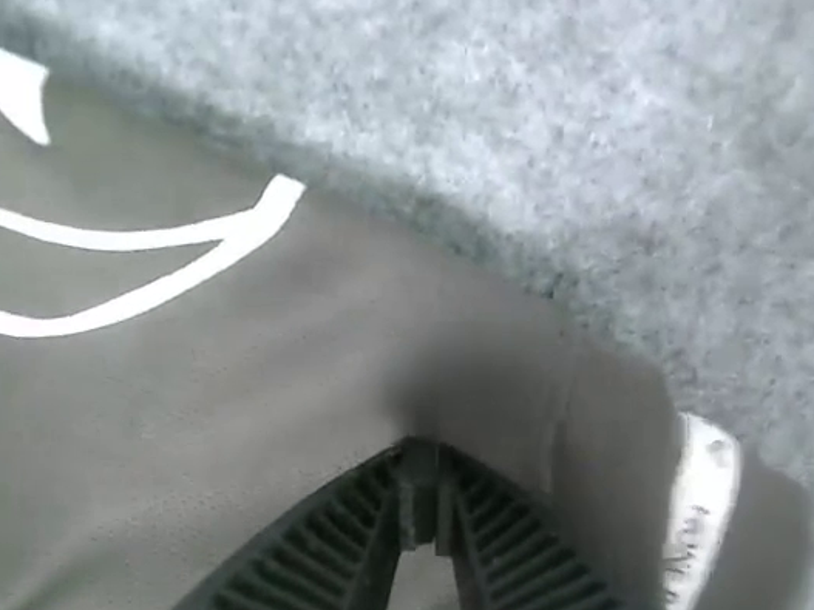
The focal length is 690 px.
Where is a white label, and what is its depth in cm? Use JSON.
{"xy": [697, 516], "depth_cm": 13.9}
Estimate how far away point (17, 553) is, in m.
0.13
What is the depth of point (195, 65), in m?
0.11
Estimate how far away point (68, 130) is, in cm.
11.6
